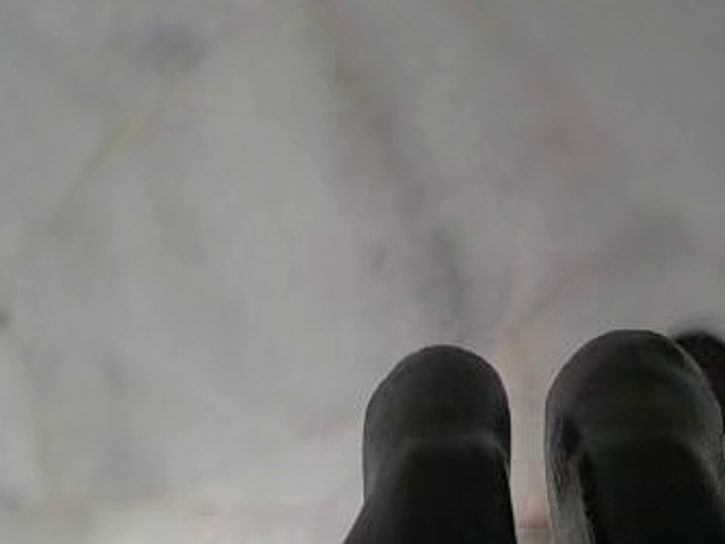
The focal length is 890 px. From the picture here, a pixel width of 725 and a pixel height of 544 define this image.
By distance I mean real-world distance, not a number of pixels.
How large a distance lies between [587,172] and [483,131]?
0.252 feet

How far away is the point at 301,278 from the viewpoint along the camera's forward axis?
0.64 meters

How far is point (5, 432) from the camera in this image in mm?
704

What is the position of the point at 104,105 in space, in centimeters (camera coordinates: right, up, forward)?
(-18.5, 12.0, 68.1)

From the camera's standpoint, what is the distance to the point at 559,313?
59.7 cm

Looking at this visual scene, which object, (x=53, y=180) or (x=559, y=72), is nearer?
(x=559, y=72)

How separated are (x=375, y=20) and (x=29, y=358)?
0.36 metres

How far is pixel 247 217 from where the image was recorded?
0.65m

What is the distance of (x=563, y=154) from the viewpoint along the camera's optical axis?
599 millimetres

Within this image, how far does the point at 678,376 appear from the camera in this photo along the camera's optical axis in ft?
0.29

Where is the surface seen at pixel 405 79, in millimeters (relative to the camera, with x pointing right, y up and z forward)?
(31, 132, 626)

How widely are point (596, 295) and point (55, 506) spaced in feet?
1.45

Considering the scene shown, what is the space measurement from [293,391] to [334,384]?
3.1cm

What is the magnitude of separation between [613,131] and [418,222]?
14.7 centimetres

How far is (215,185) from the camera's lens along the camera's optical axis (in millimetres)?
659

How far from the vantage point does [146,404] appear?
67.5cm

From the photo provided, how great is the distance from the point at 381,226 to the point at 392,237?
0.036 ft

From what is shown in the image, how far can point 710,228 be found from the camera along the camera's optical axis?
22.59 inches

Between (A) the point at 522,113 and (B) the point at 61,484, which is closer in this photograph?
(A) the point at 522,113

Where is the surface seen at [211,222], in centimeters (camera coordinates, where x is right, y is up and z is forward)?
(-10.8, 3.5, 66.1)

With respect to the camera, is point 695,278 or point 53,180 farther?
point 53,180
